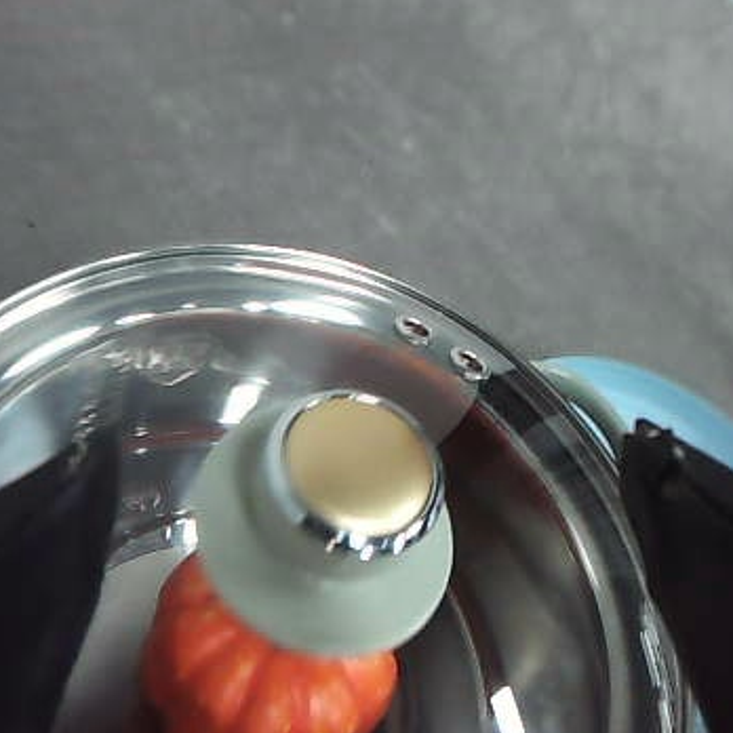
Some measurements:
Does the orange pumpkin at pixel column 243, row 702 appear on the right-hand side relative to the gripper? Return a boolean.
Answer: false
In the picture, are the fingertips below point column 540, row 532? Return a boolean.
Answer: false
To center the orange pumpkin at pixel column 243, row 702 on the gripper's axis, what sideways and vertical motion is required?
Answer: left: 1.4 in, then down: 5.1 in
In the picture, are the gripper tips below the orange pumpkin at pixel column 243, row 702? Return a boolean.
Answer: false
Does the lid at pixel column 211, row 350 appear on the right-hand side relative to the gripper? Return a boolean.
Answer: false
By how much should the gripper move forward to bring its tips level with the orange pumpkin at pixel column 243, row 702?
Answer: roughly 3.4 in
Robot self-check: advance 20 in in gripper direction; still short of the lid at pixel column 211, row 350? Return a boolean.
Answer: false
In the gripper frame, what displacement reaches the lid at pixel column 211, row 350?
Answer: left: 2.4 in, then down: 3.2 in, then forward: 8.0 in
